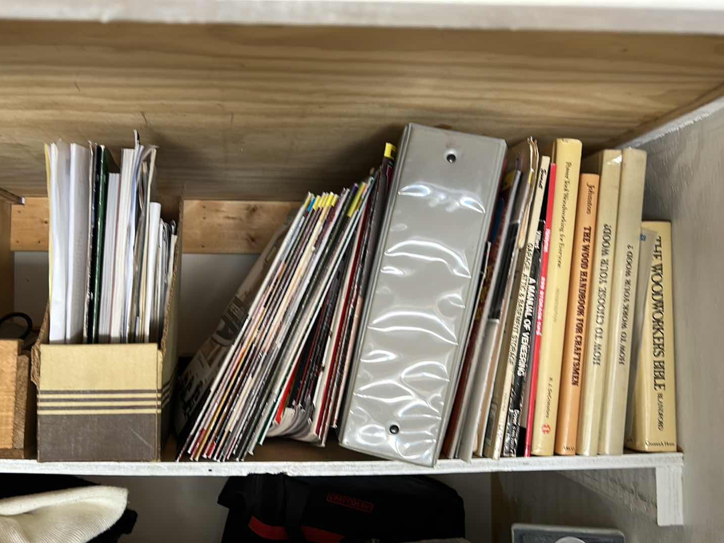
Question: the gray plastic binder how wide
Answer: Around 91 mm.

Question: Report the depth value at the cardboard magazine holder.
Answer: Around 605 mm.

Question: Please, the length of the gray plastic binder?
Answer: Around 293 mm.

